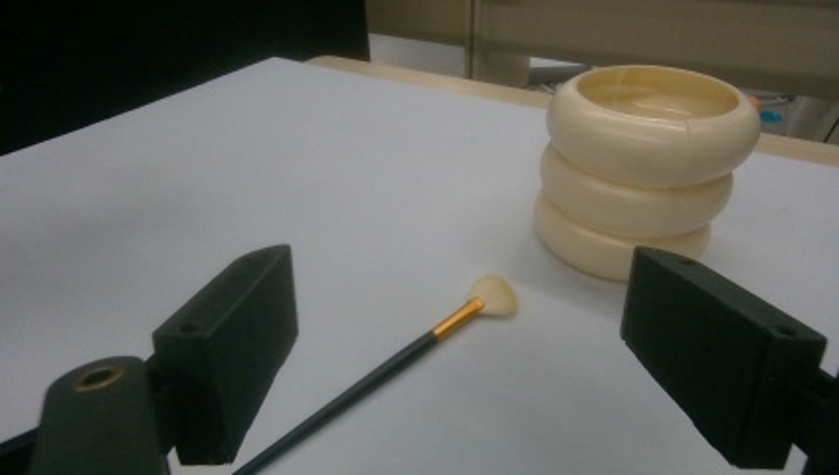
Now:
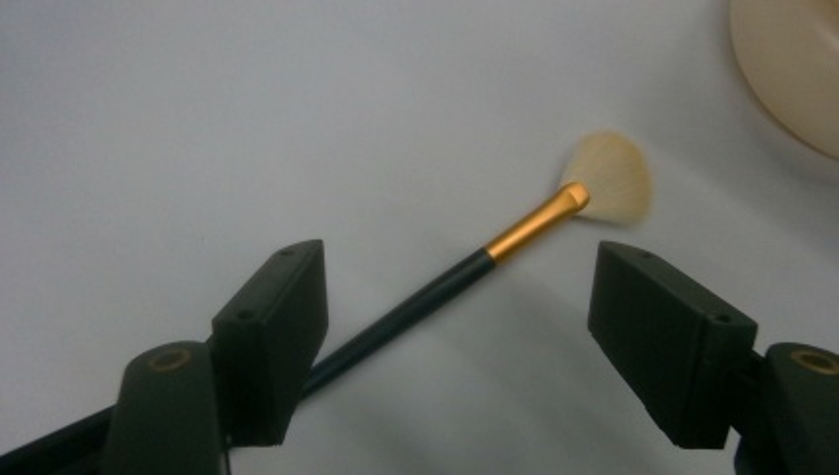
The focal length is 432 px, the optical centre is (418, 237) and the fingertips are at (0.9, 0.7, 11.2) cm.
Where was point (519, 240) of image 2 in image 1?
[450, 326]
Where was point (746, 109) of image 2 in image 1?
[561, 265]
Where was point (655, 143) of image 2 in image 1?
[517, 280]
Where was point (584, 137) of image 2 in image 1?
[479, 277]
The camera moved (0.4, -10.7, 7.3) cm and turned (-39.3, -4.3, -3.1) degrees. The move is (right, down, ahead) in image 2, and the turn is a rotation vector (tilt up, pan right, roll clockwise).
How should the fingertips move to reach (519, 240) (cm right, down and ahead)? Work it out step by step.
In image 1: (450, 326)
Lens distortion: small
Corrected for the turn = (450, 326) rotated by (39.3, 4.3, 3.1) degrees = (493, 13)
Parallax in y = 13 − 240 = -227 px
Pixels from centre = 13 − 237 = -224 px
Depth = (focal length × move down − pixels from centre × move ahead) / parallax = (432 × (-10.7) − (-224) × 7.3) / (-227) = (-4622.4 − (-1635.2)) / (-227) = -2987.2 / (-227) = 13.2 cm
Right of the camera = (x − centre x) × depth / focal length = (519 − 418) × 13.2 / 432 = 3.1 cm
Down from the camera = (y − centre y) × depth / focal length = (240 − 237) × 13.2 / 432 = 0.1 cm
From the fingertips = (right, down, depth) − fingertips = (3.1, 0.1, 13.2) − (0.9, 0.7, 11.2) = (2.2, -0.6, 2.0) cm
Would the fingertips close on that exact spot? no
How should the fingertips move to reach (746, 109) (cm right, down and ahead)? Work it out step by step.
In image 1: (561, 265)
Lens distortion: small
Corrected for the turn = (561, 265) rotated by (39.3, 4.3, 3.1) degrees = (643, -65)
Parallax in y = -65 − 109 = -174 px
Pixels from centre = -65 − 237 = -302 px
Depth = (focal length × move down − pixels from centre × move ahead) / parallax = (432 × (-10.7) − (-302) × 7.3) / (-174) = (-4622.4 − (-2204.6)) / (-174) = -2417.8 / (-174) = 13.9 cm
Right of the camera ≈ 10.7 cm
Down from the camera ≈ -4.2 cm
From the fingertips = (right, down, depth) − fingertips = (10.7, -4.2, 13.9) − (0.9, 0.7, 11.2) = (9.8, -4.9, 2.7) cm
Would the fingertips close on that exact spot? no
